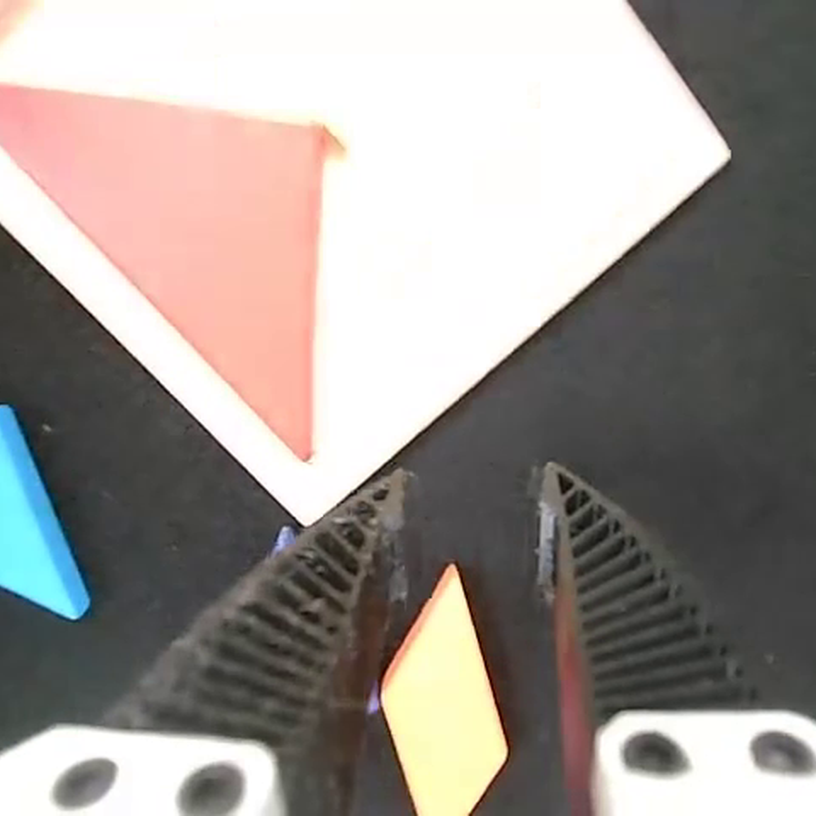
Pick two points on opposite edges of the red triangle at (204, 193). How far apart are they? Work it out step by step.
True span ≈ 4.4 cm
Edge pixels: (123, 272), (277, 124)
Span in the image = sqrt((277 - 123)^2 + (272 - 124)^2) = 214 px
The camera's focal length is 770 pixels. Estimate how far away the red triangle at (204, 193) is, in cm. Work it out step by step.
Distance from the camera = focal length * true span / span in the image = 770 * 4.4 / 214 = 15.8 cm
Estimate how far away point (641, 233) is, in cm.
16.9
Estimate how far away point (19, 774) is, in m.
0.07
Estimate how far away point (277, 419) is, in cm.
16.6
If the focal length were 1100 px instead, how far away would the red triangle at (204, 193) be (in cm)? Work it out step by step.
Distance from the camera = focal length * true span / span in the image = 1100 * 4.4 / 214 = 22.6 cm
